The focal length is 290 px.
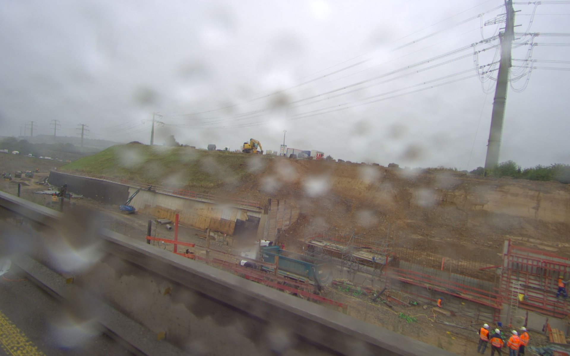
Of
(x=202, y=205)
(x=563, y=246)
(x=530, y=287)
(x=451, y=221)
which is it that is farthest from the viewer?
(x=202, y=205)

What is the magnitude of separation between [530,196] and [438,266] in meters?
25.2

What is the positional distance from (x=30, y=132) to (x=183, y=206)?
37724 mm

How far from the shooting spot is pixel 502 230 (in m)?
44.1

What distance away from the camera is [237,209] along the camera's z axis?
158 feet

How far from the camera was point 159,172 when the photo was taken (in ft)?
255

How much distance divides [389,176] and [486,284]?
30.5m

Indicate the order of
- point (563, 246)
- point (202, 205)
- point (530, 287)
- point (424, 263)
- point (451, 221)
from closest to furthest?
point (530, 287), point (424, 263), point (563, 246), point (451, 221), point (202, 205)

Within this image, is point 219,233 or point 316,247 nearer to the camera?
point 316,247

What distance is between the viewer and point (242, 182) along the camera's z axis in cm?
5739

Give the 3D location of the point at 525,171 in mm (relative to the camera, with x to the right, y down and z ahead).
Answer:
(46989, -2830, 57688)

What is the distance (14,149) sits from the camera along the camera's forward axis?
64.0ft

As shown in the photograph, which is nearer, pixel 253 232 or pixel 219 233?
pixel 253 232

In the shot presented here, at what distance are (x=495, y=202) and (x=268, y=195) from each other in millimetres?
37539

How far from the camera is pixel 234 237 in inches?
1813

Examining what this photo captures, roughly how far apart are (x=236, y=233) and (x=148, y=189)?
90.5 ft

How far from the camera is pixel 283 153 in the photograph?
71.4 meters

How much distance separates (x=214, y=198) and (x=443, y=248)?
36498mm

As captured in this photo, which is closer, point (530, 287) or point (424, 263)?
point (530, 287)

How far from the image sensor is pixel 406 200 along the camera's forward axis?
53.2m

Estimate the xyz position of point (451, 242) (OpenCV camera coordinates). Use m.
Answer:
(23.20, 7.62, 41.28)

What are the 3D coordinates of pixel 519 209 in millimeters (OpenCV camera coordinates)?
(36449, 3587, 45723)

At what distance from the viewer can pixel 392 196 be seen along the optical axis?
174 ft
